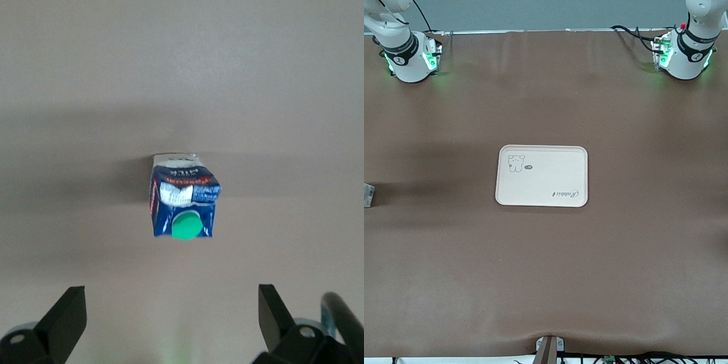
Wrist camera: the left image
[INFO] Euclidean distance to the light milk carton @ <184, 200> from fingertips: 15 cm
